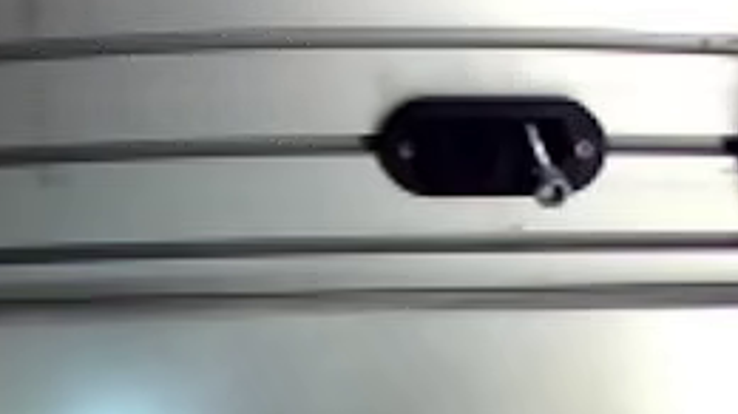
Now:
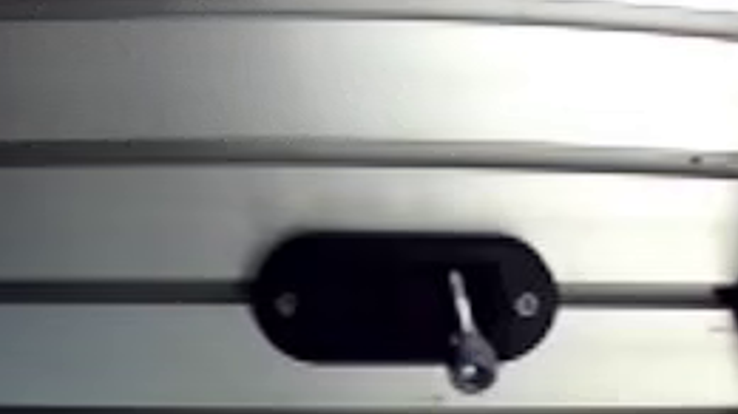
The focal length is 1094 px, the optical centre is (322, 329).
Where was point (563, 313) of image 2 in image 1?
[610, 158]
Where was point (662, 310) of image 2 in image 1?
[684, 157]
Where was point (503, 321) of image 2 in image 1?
[569, 160]
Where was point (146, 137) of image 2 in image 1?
[298, 27]
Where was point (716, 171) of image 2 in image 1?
[721, 50]
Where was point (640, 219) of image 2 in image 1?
[665, 86]
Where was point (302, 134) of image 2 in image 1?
[413, 25]
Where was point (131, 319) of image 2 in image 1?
[284, 167]
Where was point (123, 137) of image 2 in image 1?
[280, 28]
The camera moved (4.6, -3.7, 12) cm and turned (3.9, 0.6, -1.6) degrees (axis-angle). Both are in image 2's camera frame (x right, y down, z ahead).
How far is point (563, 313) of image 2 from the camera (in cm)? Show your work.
In image 1: (610, 158)
Lens distortion: too large to triangulate
Depth ≈ 38.5 cm
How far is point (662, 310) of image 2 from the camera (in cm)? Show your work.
In image 1: (684, 157)
Lens distortion: too large to triangulate
Depth ≈ 38.6 cm
